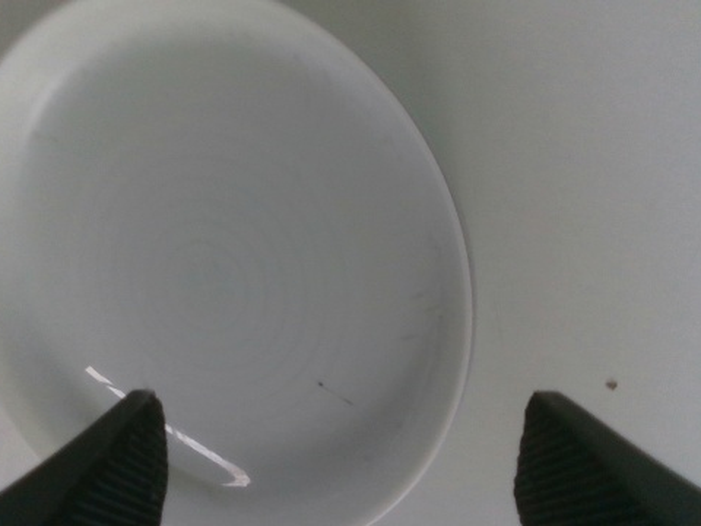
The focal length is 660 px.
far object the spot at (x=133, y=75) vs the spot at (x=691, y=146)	The spot at (x=133, y=75)
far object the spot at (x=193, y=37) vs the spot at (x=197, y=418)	The spot at (x=197, y=418)
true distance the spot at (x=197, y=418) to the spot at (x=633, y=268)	138 millimeters
